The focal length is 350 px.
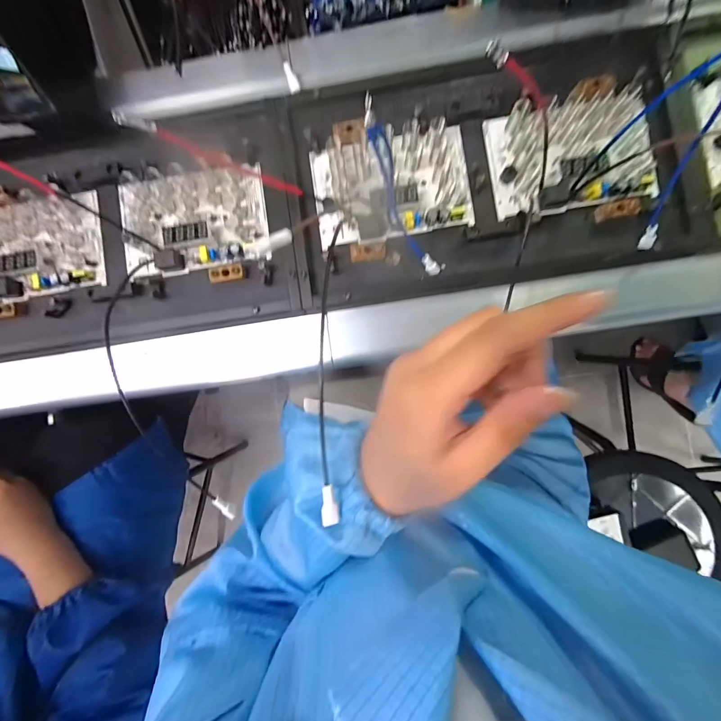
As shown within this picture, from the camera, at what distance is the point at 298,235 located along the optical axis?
12.07 inches

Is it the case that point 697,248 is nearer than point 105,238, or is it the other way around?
point 697,248

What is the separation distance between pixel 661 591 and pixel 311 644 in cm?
19.7

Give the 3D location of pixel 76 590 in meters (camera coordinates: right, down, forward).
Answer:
(-0.358, 0.290, 0.439)

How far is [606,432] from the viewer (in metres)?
1.032

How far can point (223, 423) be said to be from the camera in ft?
3.642

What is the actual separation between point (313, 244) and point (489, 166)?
0.562ft

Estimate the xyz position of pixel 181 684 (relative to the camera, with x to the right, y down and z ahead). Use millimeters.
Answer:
(-101, 183, 197)

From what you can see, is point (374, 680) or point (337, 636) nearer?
point (374, 680)

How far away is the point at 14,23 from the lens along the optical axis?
25.0cm

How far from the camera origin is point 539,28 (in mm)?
308

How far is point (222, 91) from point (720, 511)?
0.937 meters

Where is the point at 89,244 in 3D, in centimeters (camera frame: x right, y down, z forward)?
(-25.7, -11.0, 33.0)

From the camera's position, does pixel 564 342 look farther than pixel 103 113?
Yes

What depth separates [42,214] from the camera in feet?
1.070

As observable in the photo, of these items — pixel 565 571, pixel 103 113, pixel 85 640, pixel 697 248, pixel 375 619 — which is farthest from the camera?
pixel 85 640

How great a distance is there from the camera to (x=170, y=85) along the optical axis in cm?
31.6

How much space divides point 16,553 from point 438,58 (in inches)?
28.64

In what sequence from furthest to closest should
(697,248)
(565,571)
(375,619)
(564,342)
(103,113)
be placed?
(564,342) > (103,113) > (697,248) > (565,571) > (375,619)

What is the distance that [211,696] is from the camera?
189 mm

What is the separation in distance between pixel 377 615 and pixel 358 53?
16.98 inches

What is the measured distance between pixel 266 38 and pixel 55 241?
10.70 inches

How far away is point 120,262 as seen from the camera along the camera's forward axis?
0.327 meters
